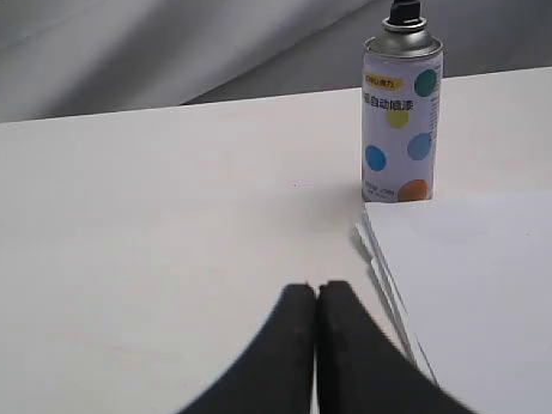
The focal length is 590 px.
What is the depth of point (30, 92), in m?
0.868
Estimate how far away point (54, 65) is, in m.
0.857
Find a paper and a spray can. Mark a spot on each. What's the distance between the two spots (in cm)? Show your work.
Paper: pixel (541, 303), depth ≈ 37.3 cm
Spray can: pixel (401, 120), depth ≈ 43.5 cm
Offset across the image ≈ 14.6 cm
Depth offset = 43.5 − 37.3 = 6.2 cm
Total distance = √(offset across the image² + depth offset²) = √(14.6² + 6.2²) = 15.9 cm
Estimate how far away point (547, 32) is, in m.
1.048
